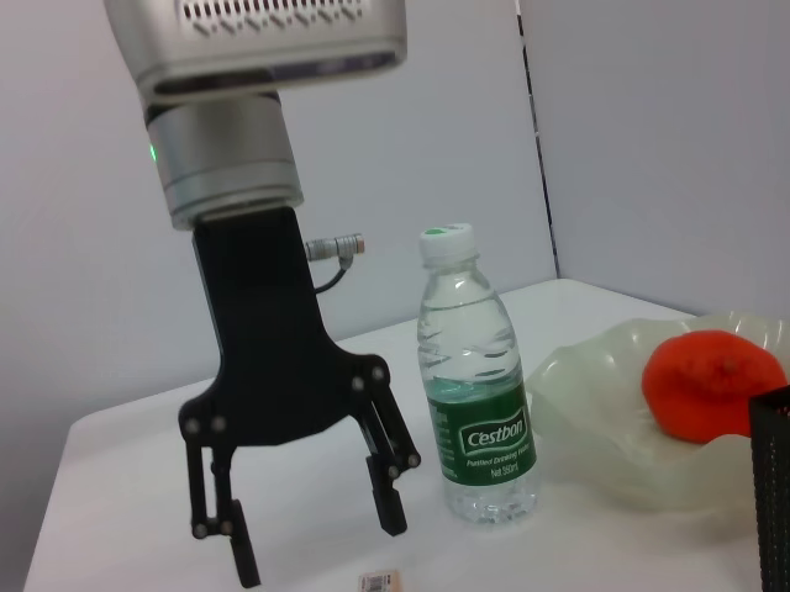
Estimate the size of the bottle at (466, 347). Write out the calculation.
Real span ≈ 18.0 cm
Endpoints: (443, 227), (501, 522)
Span in the image = √((501 − 443)² + (522 − 227)²) = 301 px
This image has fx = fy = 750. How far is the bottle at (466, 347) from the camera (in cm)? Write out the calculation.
Depth = focal length × real span / span in the image = 750 × 18.0 / 301 = 44.9 cm
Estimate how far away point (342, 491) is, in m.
0.53
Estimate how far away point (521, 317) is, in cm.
84.1
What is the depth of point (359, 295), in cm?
90.2
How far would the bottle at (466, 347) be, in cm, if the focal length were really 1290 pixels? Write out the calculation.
Depth = focal length × real span / span in the image = 1290 × 18.0 / 301 = 77.1 cm
